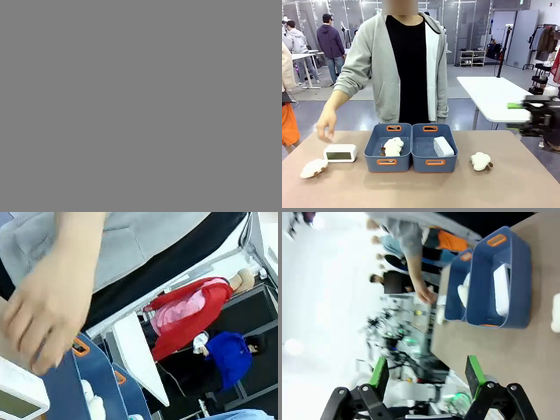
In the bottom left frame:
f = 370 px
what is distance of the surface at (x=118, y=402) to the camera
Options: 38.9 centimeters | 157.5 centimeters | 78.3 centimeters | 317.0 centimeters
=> 78.3 centimeters
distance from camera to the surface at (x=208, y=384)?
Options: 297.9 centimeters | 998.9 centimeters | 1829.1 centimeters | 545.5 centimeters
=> 297.9 centimeters
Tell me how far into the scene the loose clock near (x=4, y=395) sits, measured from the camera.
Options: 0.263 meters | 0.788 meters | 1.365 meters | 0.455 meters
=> 0.455 meters
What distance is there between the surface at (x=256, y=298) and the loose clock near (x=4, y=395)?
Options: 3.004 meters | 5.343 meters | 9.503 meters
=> 5.343 meters
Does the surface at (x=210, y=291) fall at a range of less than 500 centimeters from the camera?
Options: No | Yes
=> Yes
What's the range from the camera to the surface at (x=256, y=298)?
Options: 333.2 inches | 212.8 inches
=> 212.8 inches
